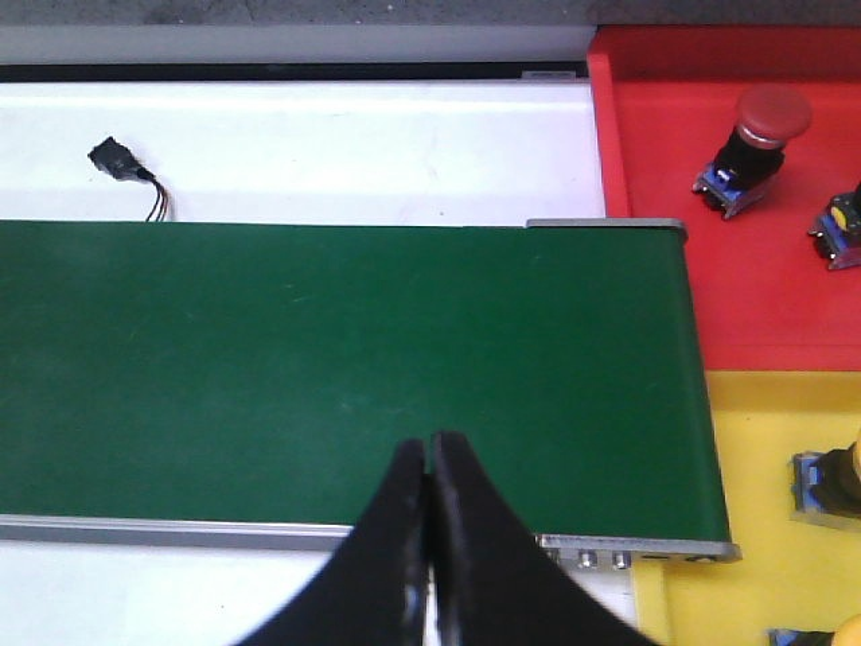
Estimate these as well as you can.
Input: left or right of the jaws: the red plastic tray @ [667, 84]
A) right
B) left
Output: A
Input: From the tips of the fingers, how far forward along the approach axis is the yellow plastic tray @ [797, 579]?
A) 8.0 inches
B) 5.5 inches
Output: B
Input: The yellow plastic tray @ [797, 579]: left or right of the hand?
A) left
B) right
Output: B
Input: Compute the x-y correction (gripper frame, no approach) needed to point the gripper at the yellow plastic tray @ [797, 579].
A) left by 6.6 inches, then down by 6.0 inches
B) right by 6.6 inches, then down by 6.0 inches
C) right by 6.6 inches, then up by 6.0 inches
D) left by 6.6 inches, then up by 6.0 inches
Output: B
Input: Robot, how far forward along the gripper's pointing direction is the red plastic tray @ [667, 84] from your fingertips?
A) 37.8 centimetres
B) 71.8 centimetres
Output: A
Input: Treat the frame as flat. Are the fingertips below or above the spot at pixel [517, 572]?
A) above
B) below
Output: A
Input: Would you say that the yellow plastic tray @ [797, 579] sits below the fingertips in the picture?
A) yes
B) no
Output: A
